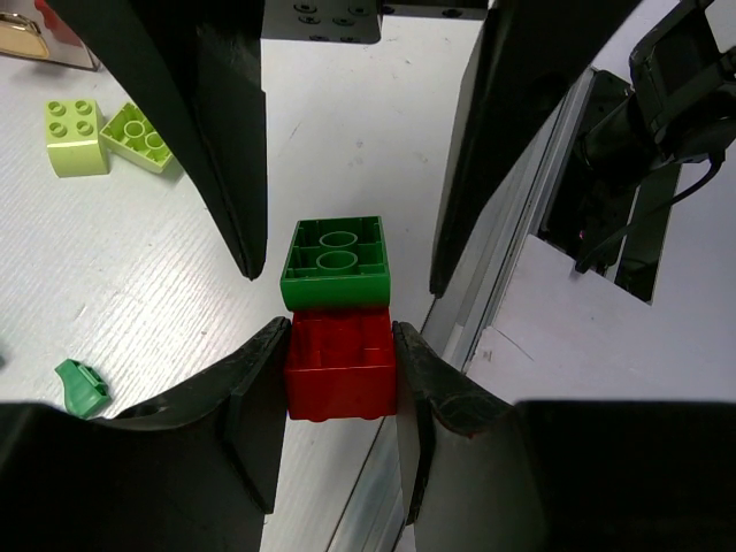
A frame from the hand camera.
what is distance of the red lego @ <340, 366> to the camera
[a] 51mm
[b] 80mm
[c] 128mm

c

Let me know the depth of pixel <255, 147>.
[a] 144mm
[b] 66mm
[c] 30mm

a

How far away from the viewer does pixel <451, 129> sit?
[a] 192mm
[b] 392mm

b

Work out how far the dark green lego @ <336, 262> is from the camera's viewpoint.
[a] 149mm
[b] 74mm

a

Calculate the distance from pixel <285, 117> to the dark green lego @ <336, 262>.
[a] 483mm
[b] 934mm
[c] 250mm

c

quick q: pixel <285, 117> under 470mm from the cam?
[a] Yes
[b] No

a

